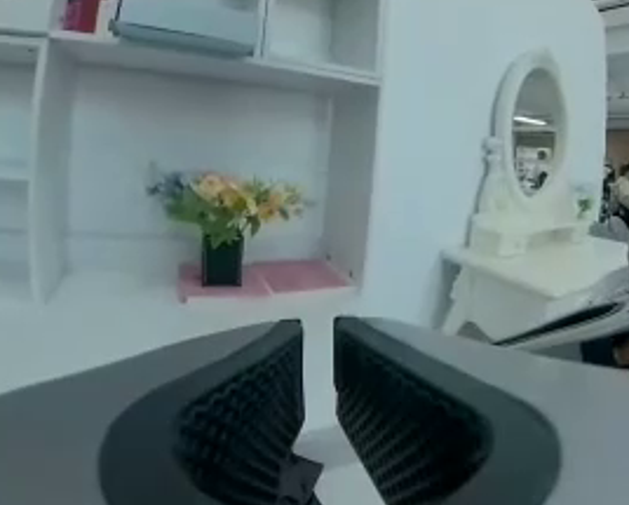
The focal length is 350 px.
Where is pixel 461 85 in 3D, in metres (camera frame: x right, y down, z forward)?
(0.548, -0.589, 1.141)

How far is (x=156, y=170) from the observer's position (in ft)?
2.453

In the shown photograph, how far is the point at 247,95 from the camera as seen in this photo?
847 mm

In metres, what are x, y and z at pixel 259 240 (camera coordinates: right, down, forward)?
(-0.150, -0.029, 0.970)

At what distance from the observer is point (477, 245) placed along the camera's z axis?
132.6 cm

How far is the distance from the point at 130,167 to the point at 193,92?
24.4 cm

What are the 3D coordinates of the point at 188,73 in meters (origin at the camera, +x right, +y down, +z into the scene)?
(-0.308, -0.416, 0.747)

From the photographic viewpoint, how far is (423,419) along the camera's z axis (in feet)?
0.276

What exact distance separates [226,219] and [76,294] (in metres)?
0.360

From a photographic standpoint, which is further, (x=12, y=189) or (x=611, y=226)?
(x=611, y=226)

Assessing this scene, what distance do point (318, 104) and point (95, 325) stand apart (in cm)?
76.5

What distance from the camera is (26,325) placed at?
53.7 centimetres

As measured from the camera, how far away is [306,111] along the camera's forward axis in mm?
928

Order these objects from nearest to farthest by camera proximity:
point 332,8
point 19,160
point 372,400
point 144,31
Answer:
point 372,400
point 144,31
point 19,160
point 332,8

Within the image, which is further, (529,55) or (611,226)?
(611,226)

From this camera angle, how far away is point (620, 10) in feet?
9.024

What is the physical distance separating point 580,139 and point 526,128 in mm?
569

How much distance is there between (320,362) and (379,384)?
0.518 meters

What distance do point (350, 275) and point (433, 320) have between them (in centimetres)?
64.9

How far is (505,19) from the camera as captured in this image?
1.161 meters

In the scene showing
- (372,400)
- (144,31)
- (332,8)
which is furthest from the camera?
(332,8)

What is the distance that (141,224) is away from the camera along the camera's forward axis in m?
0.838

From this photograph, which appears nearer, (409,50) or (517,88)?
(409,50)
